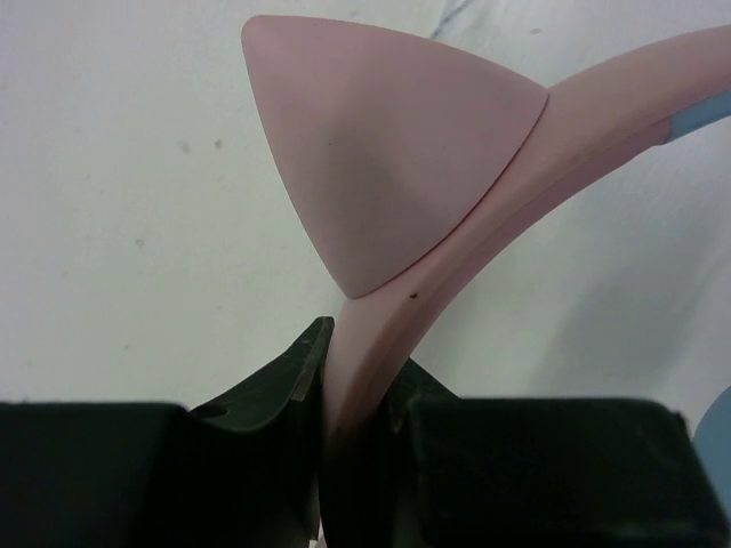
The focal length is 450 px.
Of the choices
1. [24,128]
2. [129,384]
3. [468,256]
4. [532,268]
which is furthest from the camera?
[129,384]

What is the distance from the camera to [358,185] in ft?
0.266

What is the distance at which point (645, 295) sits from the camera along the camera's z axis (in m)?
0.306

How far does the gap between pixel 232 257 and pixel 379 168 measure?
0.292 meters

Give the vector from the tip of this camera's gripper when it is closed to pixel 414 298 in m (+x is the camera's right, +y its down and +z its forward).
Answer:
(0.014, -0.013, -0.073)

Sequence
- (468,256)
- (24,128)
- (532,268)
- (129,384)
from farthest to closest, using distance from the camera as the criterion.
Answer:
1. (129,384)
2. (24,128)
3. (532,268)
4. (468,256)

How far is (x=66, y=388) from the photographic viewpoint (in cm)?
41.4

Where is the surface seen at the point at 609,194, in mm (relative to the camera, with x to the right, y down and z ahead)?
(159, -56, 293)

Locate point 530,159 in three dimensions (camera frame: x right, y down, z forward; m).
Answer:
(0.026, -0.019, 0.070)

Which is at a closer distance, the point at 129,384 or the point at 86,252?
the point at 86,252

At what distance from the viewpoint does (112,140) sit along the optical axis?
1.109ft

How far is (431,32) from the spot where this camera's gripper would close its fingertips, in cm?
22.5

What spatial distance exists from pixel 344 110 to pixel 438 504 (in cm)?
6.8

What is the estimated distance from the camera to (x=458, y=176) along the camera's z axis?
2.90 inches

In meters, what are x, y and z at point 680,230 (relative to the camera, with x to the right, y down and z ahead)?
(0.205, -0.033, 0.291)

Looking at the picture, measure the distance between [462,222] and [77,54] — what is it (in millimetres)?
374

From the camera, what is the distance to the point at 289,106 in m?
0.084

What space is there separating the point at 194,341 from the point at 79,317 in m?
0.110

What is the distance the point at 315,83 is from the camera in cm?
8.1

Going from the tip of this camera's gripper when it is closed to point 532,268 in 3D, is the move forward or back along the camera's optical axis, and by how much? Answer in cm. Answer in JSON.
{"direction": "forward", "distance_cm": 16.5}

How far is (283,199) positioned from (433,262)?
0.270 metres

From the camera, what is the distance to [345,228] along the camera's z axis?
0.086 m

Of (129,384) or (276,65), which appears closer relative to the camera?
(276,65)

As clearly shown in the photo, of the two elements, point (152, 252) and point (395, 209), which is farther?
point (152, 252)

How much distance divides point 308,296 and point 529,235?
16.8 centimetres

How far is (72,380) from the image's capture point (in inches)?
16.14

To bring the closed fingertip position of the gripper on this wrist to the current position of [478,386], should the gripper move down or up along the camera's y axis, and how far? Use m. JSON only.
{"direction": "down", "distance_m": 0.066}
